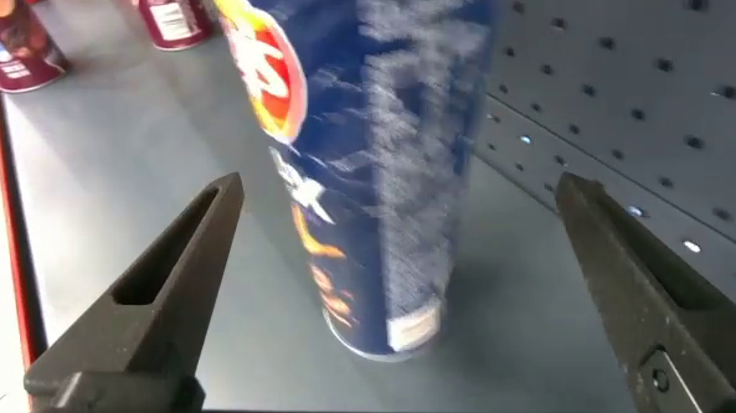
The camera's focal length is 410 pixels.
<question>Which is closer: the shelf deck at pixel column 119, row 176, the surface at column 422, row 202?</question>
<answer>The surface at column 422, row 202, it seems.</answer>
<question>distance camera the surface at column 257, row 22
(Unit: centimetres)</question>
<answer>Depth: 8.3 centimetres.</answer>
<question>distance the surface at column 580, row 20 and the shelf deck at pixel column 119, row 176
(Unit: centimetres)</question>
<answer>My estimate is 32.6 centimetres.</answer>
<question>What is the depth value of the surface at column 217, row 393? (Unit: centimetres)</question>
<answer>It's about 20.5 centimetres away.</answer>
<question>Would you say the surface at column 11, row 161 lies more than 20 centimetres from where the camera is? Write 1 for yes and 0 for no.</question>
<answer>1</answer>
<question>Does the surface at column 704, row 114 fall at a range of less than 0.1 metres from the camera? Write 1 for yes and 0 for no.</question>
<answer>0</answer>
